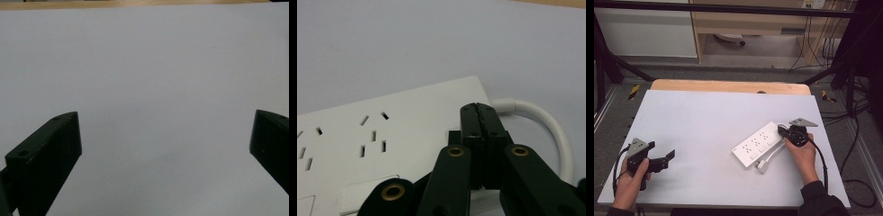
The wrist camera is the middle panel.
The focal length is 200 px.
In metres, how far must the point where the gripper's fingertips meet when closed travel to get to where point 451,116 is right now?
0.018

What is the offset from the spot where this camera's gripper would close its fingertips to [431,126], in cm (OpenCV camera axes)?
(-2.5, 0.5, 1.2)

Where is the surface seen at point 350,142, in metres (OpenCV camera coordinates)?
(-0.055, 0.021, 0.125)

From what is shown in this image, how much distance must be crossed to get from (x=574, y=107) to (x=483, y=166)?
107 millimetres

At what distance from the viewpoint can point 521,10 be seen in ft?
0.798

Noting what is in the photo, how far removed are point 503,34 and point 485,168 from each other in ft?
0.599

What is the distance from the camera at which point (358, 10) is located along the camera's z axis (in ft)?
1.031

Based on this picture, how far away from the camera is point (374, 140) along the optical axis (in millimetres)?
125

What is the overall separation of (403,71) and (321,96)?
0.079m

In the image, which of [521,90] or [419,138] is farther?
[521,90]

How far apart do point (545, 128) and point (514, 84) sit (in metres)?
0.048

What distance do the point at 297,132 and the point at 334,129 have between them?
2.6cm

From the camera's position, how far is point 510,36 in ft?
0.691

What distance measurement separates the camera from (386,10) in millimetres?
300

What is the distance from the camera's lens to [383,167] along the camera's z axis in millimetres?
111

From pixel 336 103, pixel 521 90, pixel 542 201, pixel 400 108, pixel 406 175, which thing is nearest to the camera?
pixel 542 201

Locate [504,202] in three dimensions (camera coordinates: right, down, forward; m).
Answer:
(0.023, 0.035, 0.070)

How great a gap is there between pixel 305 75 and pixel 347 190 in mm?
171

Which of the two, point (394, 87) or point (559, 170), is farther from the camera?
point (394, 87)

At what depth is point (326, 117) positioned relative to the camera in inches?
5.62

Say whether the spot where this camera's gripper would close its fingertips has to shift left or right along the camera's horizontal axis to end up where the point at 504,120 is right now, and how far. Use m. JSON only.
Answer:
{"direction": "right", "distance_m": 0.029}

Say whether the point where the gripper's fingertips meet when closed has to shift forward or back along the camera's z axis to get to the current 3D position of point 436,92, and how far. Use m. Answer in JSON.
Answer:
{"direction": "forward", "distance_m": 0.030}

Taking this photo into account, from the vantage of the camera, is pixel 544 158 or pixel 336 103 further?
pixel 336 103

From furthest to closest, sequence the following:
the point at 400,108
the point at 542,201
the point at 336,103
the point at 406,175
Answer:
the point at 336,103 → the point at 400,108 → the point at 406,175 → the point at 542,201

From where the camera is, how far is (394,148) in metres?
0.117

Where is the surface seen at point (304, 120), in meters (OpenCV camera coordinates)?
(-0.095, 0.008, 0.145)

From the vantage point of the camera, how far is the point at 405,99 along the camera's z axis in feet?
0.465
